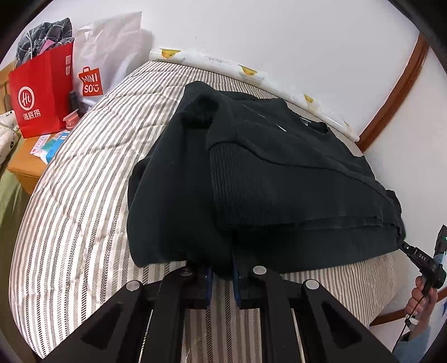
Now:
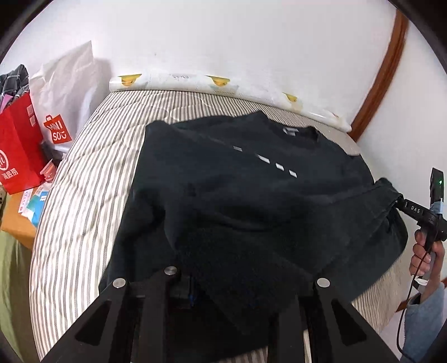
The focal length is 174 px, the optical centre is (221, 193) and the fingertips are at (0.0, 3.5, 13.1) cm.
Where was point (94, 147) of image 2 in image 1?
[136, 92]
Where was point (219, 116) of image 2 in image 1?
[246, 94]
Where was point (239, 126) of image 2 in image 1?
[263, 106]
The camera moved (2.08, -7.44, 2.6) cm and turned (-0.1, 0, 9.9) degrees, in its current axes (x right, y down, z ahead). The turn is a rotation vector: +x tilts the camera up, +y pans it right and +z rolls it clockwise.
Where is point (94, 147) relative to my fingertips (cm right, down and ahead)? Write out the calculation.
In image 1: (136, 92)
Lens distortion: too large to triangulate
Depth ≈ 20.8 cm
Right of the camera ≈ -19.5 cm
Down from the camera ≈ -7.0 cm
Offset = (right, down, depth) - fingertips = (-19.5, -7.0, 20.8) - (0.0, 3.5, 13.1) = (-19.5, -10.5, 7.7) cm
Between the fingers? no
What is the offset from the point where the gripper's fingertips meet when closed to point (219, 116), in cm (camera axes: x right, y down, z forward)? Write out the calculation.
In image 1: (246, 94)
Lens distortion: too large to triangulate
Depth ≈ 30.2 cm
Right of the camera ≈ -0.4 cm
Down from the camera ≈ -14.4 cm
Offset = (right, down, depth) - fingertips = (-0.4, -14.4, 30.2) - (0.0, 3.5, 13.1) = (-0.4, -17.9, 17.1) cm
Between the fingers? no
